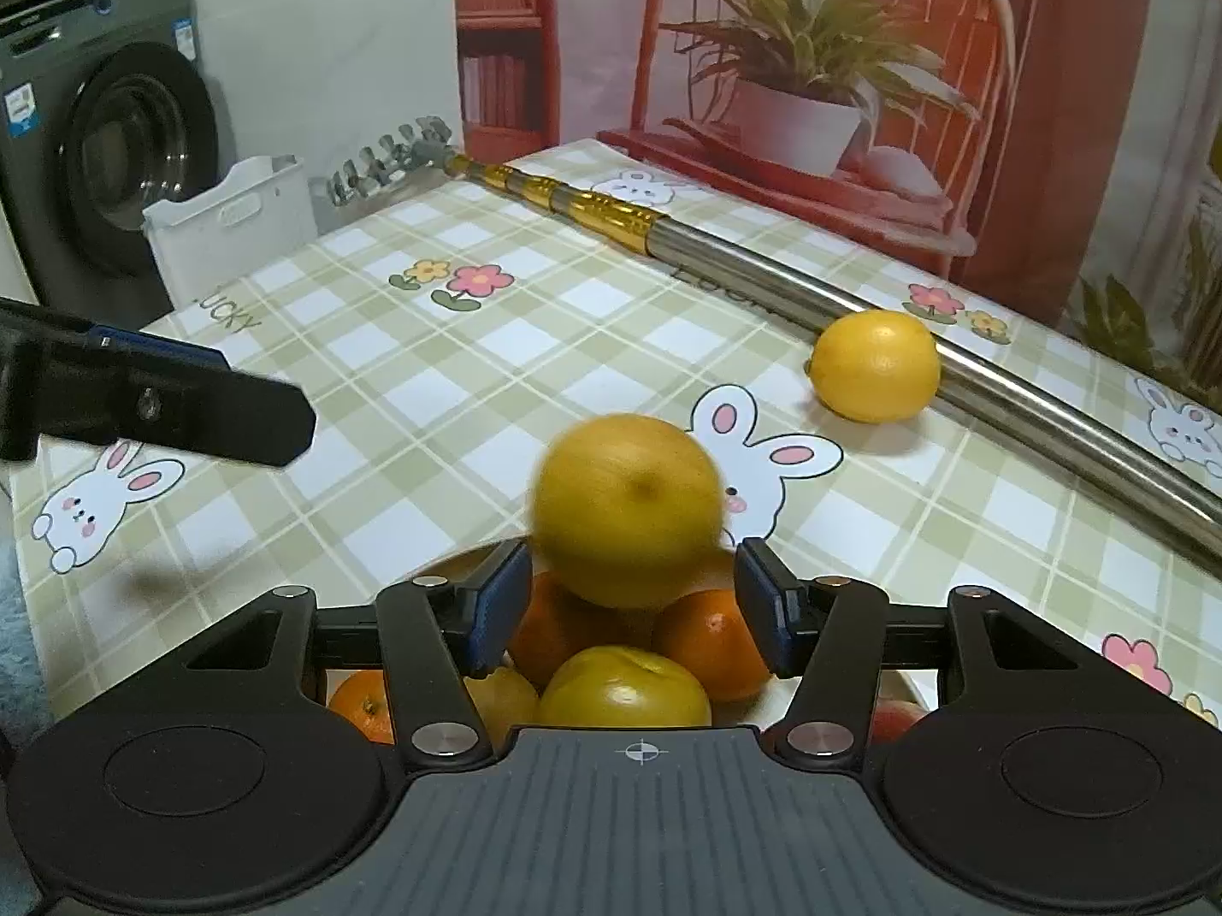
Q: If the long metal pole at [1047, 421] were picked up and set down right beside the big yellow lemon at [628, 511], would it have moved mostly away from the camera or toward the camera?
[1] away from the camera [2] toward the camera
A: [2]
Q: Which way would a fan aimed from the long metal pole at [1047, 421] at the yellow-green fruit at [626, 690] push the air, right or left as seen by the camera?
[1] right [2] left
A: [2]
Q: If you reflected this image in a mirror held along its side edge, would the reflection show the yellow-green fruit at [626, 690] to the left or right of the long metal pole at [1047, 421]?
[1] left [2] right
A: [2]
